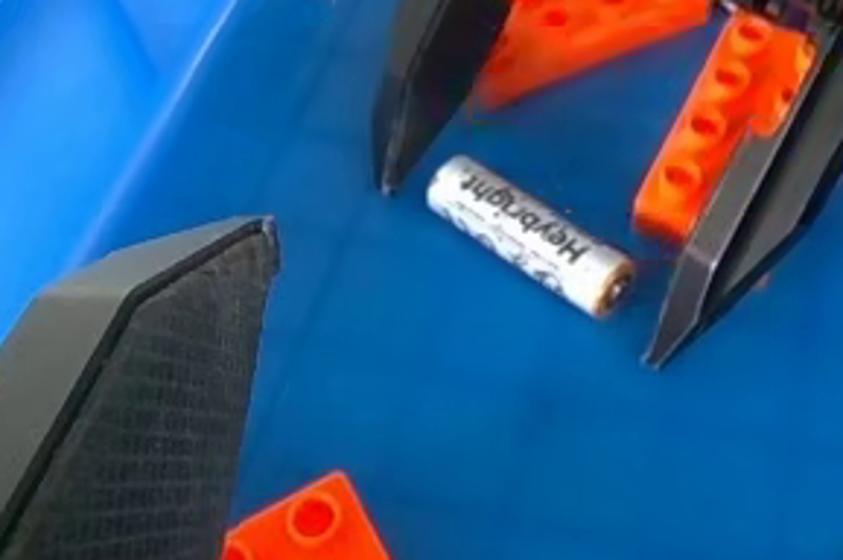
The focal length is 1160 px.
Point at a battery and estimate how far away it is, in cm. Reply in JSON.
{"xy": [471, 196], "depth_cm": 23.1}
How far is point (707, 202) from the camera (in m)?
0.210
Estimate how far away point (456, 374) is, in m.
0.219
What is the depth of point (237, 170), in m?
0.250
